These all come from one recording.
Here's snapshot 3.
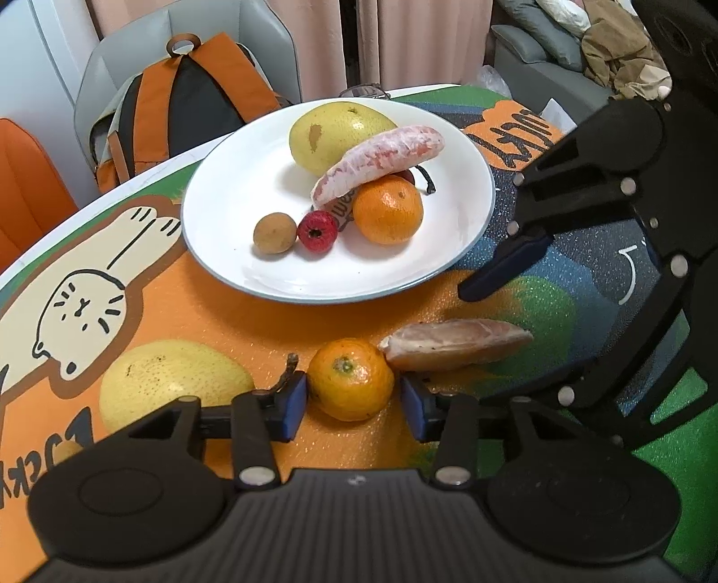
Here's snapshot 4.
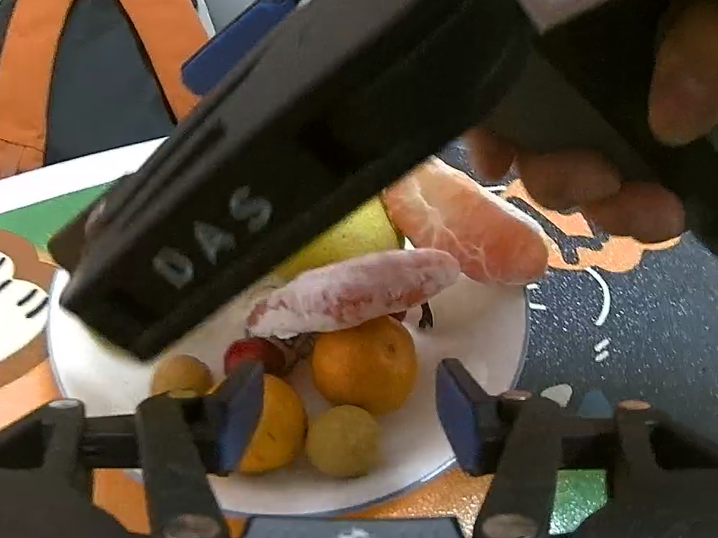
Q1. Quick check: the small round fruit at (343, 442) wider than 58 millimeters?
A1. no

